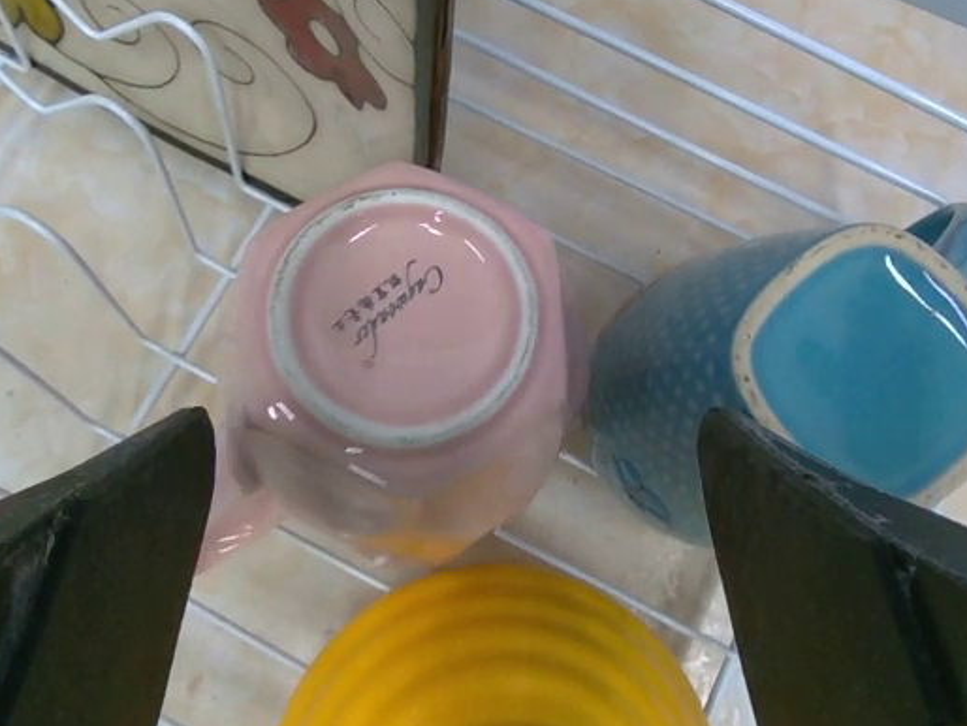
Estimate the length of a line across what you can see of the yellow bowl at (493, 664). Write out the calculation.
True span ≈ 10.0 cm
Edge pixels: (315, 662), (676, 662)
Span in the image = 676 − 315 = 361 px
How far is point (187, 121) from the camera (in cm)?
25.2
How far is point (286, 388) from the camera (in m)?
0.140
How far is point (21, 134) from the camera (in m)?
0.294
